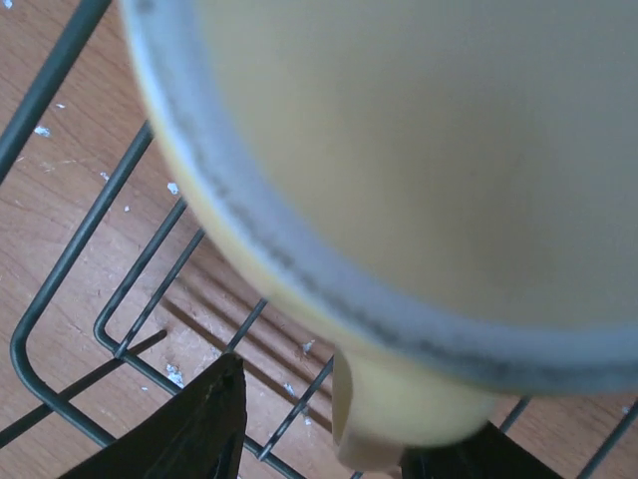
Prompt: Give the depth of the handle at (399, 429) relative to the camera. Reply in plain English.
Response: Relative to the camera, the handle at (399, 429) sits at a depth of 6.7 cm.

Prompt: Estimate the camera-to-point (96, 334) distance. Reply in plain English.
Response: Point (96, 334) is at a depth of 14.6 cm.

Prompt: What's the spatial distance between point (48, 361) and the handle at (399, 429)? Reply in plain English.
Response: A straight line from point (48, 361) to the handle at (399, 429) would be 15.6 cm long.

